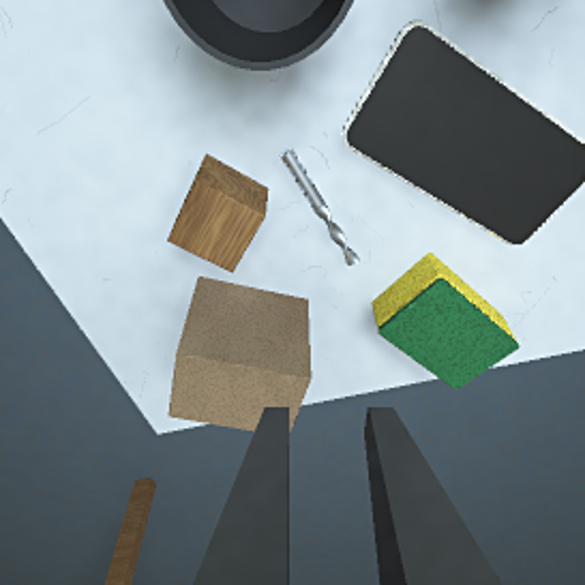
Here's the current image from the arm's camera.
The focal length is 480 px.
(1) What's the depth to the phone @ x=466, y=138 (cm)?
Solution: 31.0
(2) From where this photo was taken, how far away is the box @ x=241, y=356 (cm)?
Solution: 30.7
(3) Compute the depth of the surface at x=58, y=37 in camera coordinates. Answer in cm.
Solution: 28.9
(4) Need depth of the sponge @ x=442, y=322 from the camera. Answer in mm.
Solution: 345
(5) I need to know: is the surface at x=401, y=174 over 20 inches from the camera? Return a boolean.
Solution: False
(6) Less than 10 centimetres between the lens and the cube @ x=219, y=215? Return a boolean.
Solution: False
